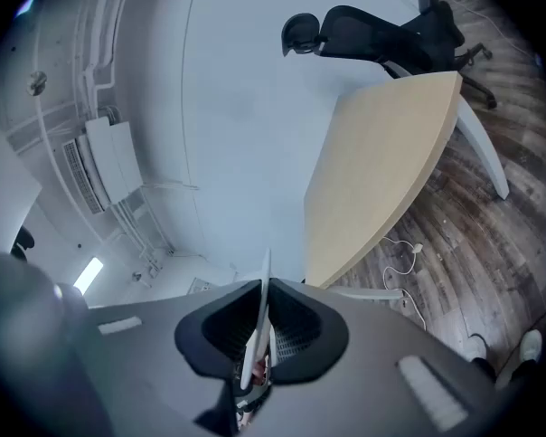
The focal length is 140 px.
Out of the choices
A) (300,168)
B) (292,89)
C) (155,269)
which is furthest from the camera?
(155,269)

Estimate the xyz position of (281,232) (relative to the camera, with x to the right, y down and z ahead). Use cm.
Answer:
(12.0, 19.0, 190.3)

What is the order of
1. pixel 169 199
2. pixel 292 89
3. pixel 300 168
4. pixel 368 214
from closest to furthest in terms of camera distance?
pixel 368 214 → pixel 292 89 → pixel 300 168 → pixel 169 199

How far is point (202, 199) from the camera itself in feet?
5.902

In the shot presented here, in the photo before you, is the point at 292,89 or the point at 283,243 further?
the point at 283,243

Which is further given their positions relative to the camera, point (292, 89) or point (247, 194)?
point (247, 194)

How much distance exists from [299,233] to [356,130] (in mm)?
1486

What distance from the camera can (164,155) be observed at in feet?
4.680

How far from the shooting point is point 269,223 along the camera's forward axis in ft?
6.026

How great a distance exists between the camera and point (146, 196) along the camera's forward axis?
195.3 centimetres

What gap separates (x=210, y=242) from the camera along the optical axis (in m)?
2.482

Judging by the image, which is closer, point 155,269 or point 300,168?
point 300,168

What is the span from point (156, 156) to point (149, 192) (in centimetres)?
85.3

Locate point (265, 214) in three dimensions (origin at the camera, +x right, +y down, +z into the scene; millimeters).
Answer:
(-99, -46, 1750)

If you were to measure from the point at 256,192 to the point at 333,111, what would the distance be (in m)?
1.103

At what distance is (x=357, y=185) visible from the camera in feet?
1.556

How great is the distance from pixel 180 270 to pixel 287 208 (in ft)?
9.625

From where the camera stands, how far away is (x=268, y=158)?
49.80 inches

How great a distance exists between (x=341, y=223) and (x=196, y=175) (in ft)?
5.618

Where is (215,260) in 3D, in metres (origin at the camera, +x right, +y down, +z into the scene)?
(-1.323, 0.971, 2.957)

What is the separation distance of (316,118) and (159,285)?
399.3cm

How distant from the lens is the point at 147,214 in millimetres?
2082

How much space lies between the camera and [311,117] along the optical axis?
0.949 meters
